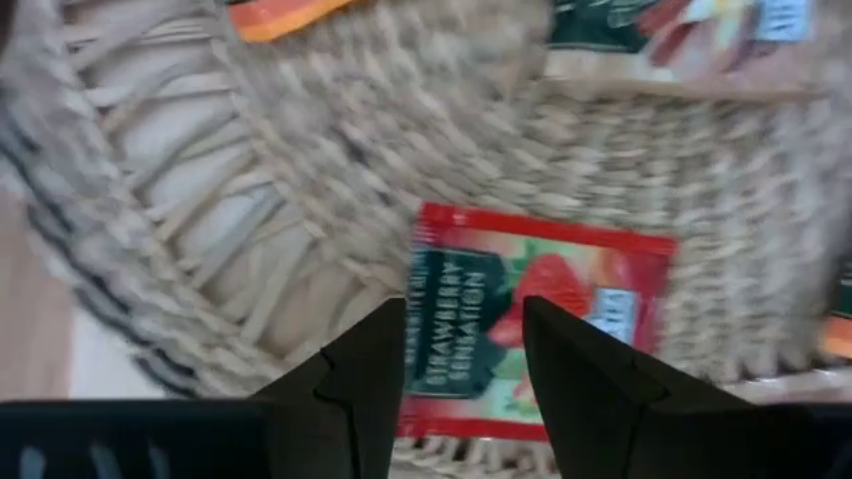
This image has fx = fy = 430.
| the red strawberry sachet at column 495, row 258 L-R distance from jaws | 9 millimetres right |
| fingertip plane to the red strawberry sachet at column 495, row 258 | 17 millimetres |
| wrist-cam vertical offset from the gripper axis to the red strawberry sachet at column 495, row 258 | 10 millimetres up |
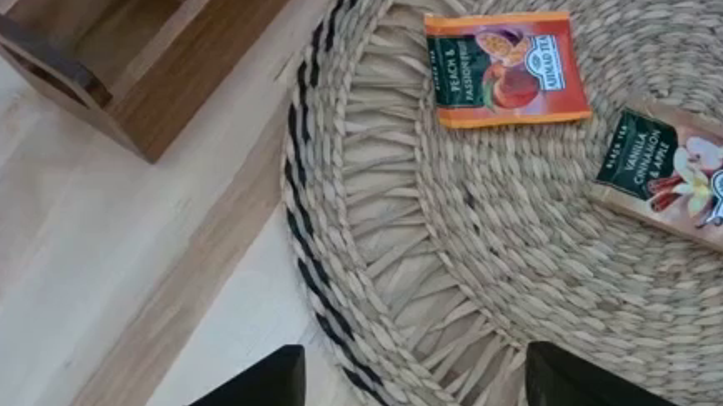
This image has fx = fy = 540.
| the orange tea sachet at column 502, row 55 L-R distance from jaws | 55 millimetres right |
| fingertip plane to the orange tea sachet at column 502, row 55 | 193 millimetres |
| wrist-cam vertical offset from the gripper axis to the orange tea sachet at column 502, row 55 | 67 millimetres up |
